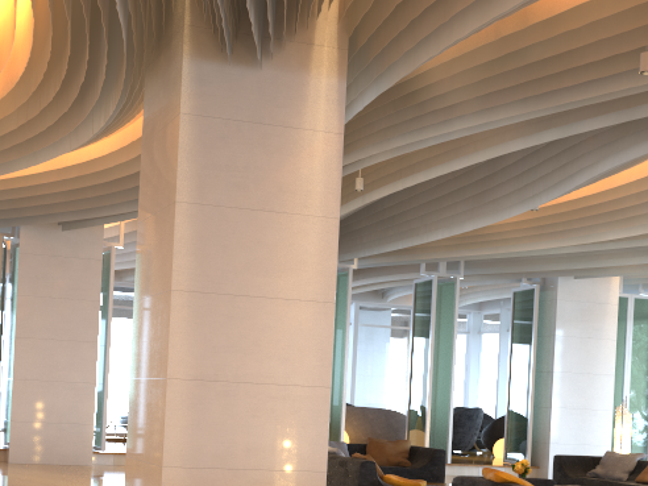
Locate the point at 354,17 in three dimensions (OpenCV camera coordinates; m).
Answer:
(0.21, -1.59, 8.68)

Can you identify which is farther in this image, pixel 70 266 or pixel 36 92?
pixel 70 266

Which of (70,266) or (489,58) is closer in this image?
(489,58)

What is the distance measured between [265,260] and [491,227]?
942 cm

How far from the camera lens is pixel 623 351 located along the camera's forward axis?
21.5 metres

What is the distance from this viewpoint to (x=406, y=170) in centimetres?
1274

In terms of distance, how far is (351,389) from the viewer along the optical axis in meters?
27.0

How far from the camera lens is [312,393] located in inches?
336

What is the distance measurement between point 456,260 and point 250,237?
35.2 feet

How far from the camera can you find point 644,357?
2166 cm

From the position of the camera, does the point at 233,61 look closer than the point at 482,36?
Yes

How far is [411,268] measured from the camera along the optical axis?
21608 millimetres

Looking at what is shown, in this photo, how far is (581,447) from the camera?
20424 mm

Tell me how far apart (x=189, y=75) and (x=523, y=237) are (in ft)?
31.7

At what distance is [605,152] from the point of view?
37.3 ft

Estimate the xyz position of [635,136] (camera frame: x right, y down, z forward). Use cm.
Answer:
(278, -93, 1082)

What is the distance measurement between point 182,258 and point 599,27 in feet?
10.9

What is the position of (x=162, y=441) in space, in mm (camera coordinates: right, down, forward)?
(-1137, 1395, 8099)

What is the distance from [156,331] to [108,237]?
12915 millimetres

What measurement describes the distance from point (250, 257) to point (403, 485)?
13.0 feet

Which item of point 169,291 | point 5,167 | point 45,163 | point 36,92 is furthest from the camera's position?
point 45,163

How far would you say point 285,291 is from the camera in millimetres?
8535

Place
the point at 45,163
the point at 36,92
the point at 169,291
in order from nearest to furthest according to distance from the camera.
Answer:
the point at 169,291 → the point at 36,92 → the point at 45,163
